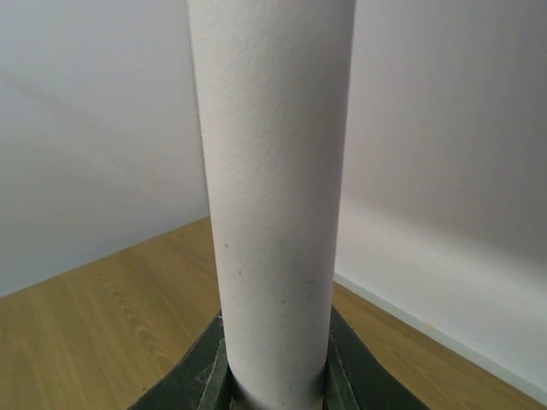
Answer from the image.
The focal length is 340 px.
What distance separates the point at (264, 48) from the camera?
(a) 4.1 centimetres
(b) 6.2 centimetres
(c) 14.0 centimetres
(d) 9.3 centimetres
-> (a) 4.1 centimetres
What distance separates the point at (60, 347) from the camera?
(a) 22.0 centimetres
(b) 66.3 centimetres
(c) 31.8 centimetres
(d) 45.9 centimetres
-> (d) 45.9 centimetres
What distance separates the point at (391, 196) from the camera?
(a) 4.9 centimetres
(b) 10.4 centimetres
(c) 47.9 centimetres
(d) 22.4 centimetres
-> (c) 47.9 centimetres
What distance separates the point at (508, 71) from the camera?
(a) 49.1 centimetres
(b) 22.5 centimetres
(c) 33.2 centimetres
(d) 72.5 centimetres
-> (c) 33.2 centimetres
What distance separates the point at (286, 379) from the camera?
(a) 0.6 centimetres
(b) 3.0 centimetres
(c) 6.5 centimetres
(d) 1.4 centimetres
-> (c) 6.5 centimetres
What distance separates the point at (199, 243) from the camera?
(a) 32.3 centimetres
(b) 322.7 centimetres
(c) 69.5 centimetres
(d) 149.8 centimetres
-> (c) 69.5 centimetres
